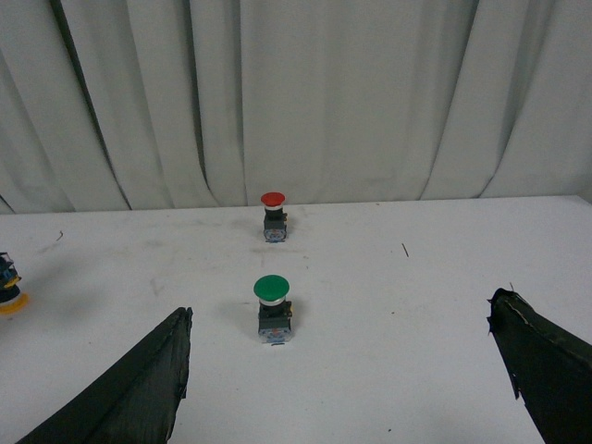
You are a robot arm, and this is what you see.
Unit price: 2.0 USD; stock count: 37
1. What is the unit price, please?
It is 2.0 USD.
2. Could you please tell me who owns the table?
Sorry, I can't tell from the photo.
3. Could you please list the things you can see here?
A red-topped button, a green-topped button, a partly visible dark object with a yellow-orange part, a white table, a pale curtain and two black gripper fingers.
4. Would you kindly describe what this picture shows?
Two black gripper fingers reach over a white tabletop holding a few small push-button-like parts, with a pale grey curtain hanging behind.
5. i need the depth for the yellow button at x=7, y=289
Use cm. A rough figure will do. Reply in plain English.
The camera is 47 centimeters from the yellow button at x=7, y=289.
